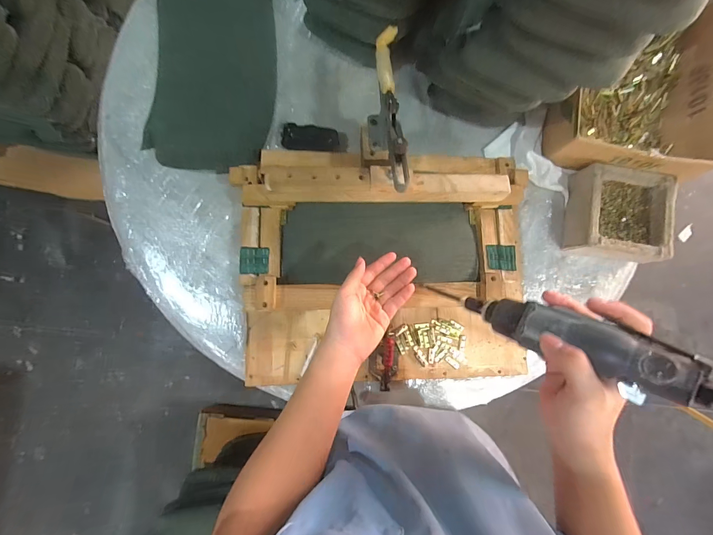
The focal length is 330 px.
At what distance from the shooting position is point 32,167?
50.80 inches

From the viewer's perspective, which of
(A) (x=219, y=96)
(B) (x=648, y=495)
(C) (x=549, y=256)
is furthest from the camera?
(B) (x=648, y=495)

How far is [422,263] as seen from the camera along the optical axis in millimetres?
603

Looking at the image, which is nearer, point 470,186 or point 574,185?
point 470,186

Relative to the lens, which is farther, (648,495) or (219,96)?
(648,495)

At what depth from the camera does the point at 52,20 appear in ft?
2.986

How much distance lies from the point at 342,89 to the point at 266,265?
1.341 feet

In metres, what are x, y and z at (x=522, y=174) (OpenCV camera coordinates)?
(0.311, -0.174, 0.617)

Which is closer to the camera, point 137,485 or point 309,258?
point 309,258

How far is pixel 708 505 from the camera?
134.9 centimetres

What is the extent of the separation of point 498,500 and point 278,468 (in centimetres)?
21.7

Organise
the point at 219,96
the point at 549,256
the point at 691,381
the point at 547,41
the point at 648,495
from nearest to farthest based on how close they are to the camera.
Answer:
the point at 691,381, the point at 547,41, the point at 219,96, the point at 549,256, the point at 648,495

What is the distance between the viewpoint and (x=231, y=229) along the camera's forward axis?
25.47 inches

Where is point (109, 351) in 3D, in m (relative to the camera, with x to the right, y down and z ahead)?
(-1.021, 0.350, 1.363)

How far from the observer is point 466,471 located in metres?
0.305

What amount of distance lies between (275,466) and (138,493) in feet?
5.478

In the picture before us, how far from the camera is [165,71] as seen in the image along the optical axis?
598mm

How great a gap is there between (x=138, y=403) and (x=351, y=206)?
1.419 meters

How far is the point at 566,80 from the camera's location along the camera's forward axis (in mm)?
496

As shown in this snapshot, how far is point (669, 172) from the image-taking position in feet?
2.118

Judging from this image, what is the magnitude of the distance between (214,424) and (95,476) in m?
0.727

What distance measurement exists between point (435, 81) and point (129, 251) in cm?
68.1

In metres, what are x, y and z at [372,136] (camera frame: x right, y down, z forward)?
(0.028, -0.225, 0.565)
